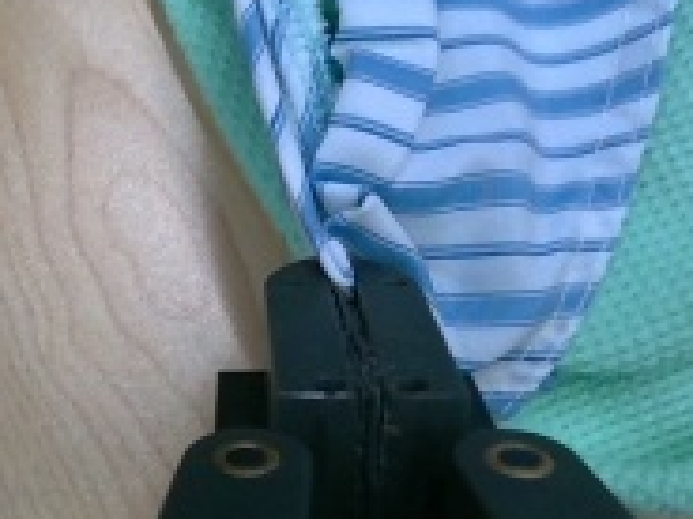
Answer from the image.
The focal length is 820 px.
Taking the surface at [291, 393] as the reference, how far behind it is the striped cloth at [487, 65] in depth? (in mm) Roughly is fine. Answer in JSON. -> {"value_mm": 31}
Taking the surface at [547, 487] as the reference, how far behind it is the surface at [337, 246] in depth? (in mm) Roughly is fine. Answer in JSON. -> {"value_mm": 27}
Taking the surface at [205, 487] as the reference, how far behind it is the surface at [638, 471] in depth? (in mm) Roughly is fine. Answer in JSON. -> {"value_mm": 42}
